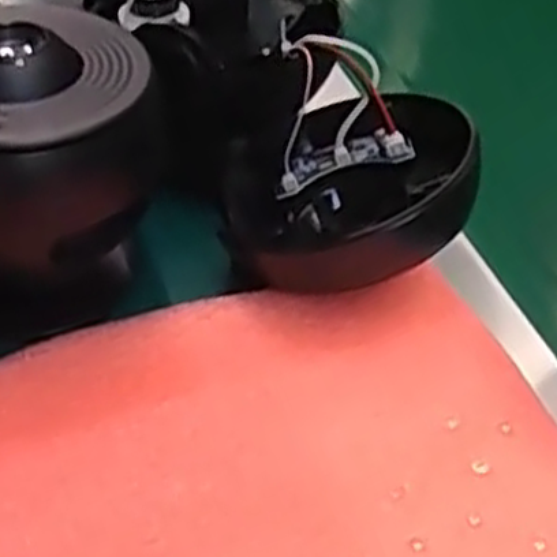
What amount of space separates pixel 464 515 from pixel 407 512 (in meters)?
0.019

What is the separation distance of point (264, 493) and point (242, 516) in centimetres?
1.2

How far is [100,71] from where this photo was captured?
361 millimetres

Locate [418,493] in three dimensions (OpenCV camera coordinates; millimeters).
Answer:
(47, 73, 351)

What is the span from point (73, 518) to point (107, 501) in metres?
0.013

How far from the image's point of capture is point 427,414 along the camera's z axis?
375mm

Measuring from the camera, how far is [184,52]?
1.328 feet

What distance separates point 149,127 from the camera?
36.6 cm

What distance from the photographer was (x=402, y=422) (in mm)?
371

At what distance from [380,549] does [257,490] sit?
4.5 centimetres

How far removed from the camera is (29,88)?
13.54 inches

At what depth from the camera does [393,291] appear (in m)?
0.414

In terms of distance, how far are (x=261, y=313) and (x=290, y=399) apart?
44 mm

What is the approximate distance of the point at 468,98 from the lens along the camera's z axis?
5.259 feet

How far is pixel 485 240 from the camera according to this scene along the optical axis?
5.934ft

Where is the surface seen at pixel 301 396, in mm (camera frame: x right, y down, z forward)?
(8, 44, 377)

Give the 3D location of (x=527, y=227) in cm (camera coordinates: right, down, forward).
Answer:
(42.5, -9.1, 174.5)
